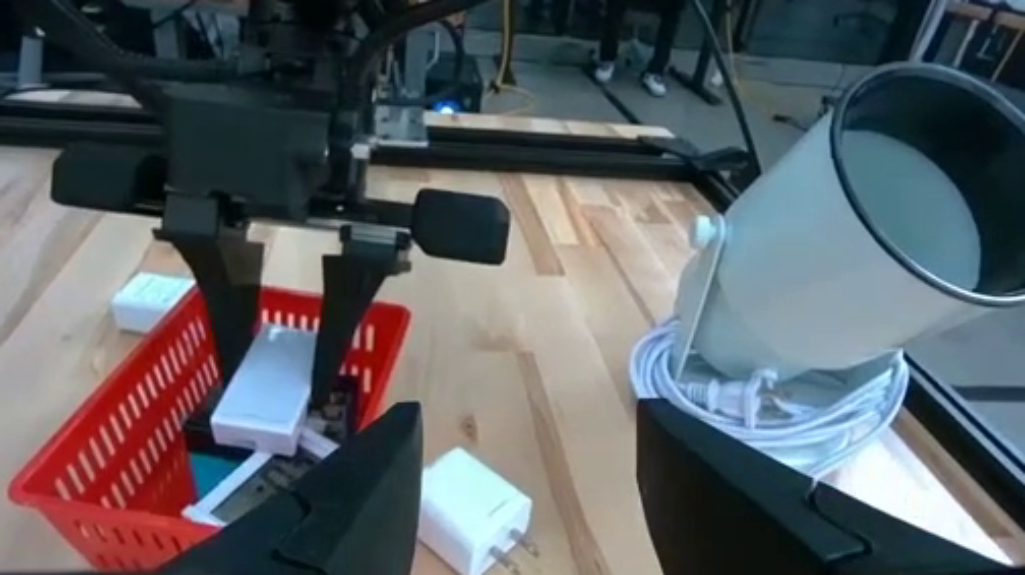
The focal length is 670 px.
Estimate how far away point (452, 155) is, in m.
0.660
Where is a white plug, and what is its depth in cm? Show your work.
Pixel: (476, 508)
Edges: (442, 556), (505, 482)
Size in the image = √((505 − 442)² + (556 − 482)²) = 97 px
Real size ≈ 4.1 cm
Distance = focal length × real size ÷ size in the image = 670 × 4.1 ÷ 97 = 28.3 cm
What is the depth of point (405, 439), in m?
0.091
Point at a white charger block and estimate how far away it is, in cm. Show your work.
Pixel: (151, 291)
Edges: (117, 327), (168, 276)
Size in the image = √((168 − 117)² + (327 − 276)²) = 72 px
Real size ≈ 4.1 cm
Distance = focal length × real size ÷ size in the image = 670 × 4.1 ÷ 72 = 38.2 cm
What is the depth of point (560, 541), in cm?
30.3
